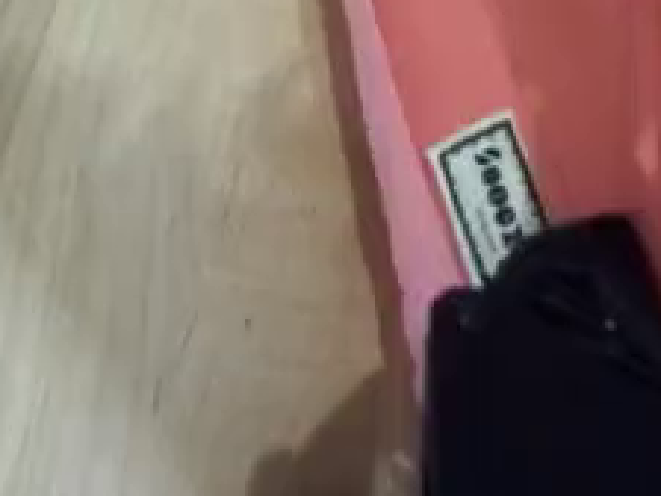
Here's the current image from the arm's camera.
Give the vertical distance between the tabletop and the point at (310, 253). ~0.0 inches.
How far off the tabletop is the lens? ~8.5 inches.
